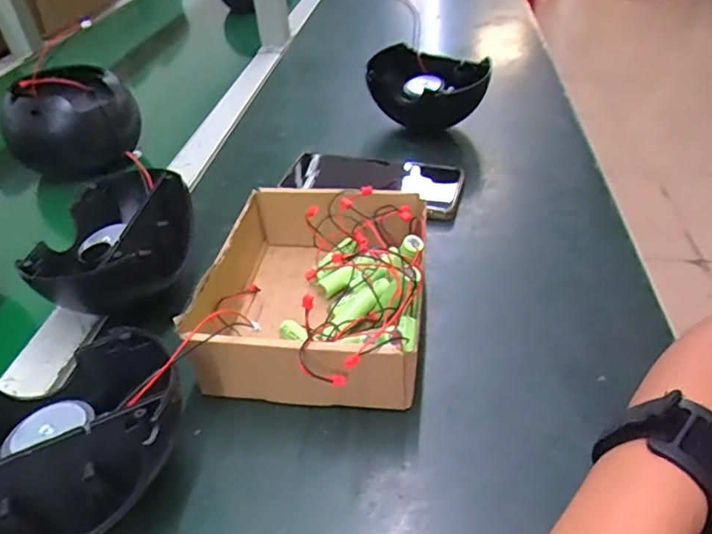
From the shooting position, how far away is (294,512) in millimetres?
290

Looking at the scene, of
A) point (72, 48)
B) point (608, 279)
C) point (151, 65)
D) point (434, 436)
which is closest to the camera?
point (434, 436)

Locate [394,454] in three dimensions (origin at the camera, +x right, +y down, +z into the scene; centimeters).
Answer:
(2.2, 10.5, 31.6)

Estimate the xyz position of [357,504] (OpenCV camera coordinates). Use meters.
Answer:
(0.001, 0.123, 0.293)

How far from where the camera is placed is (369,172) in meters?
0.559

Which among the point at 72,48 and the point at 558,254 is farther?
the point at 72,48

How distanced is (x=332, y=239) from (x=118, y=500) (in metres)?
0.223

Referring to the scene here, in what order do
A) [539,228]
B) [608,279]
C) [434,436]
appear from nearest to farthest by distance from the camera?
[434,436], [608,279], [539,228]

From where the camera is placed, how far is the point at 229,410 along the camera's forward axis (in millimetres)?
346

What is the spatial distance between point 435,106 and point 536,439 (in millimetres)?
369

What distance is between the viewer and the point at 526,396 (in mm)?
344

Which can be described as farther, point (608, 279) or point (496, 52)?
point (496, 52)

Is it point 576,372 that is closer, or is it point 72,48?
point 576,372

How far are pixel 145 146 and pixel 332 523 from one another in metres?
0.978

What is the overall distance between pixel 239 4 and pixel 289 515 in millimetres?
1040

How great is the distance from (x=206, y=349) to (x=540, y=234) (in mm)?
292

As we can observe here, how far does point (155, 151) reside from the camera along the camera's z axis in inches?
42.05

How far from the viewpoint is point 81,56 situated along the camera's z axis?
3.687 ft

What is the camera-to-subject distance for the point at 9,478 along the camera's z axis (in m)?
0.250

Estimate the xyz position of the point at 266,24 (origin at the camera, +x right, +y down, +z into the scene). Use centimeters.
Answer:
(-14.2, -38.4, 88.5)

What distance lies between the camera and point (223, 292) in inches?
14.52

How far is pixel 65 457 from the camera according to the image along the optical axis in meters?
0.255

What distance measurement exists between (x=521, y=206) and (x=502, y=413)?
22.6 centimetres
